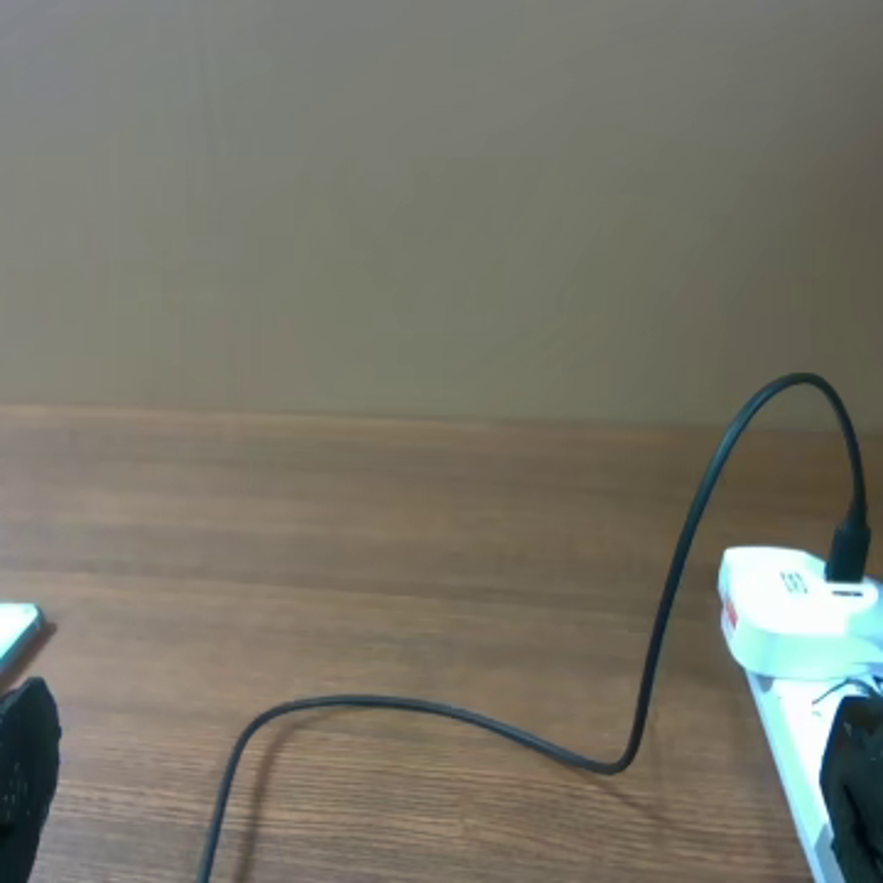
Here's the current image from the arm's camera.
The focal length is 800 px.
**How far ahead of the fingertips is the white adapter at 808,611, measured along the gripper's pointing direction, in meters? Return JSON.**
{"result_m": 0.203}

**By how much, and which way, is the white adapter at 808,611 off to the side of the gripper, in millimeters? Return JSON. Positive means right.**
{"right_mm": 152}

